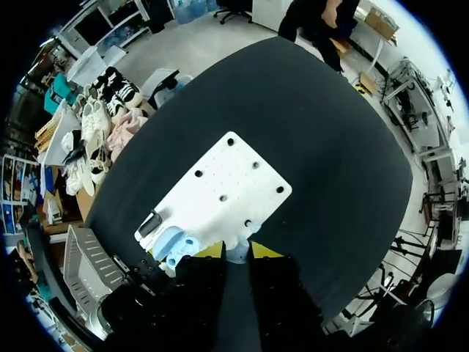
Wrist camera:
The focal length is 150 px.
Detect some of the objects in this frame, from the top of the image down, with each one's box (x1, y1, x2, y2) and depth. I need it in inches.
1. white plastic bin: [155, 73, 193, 109], 34.9 in
2. white perforated board: [135, 132, 292, 252], 10.5 in
3. light blue plastic part: [246, 221, 262, 234], 9.2 in
4. light blue plastic part: [152, 226, 185, 261], 5.2 in
5. light blue plastic part: [166, 236, 203, 270], 5.7 in

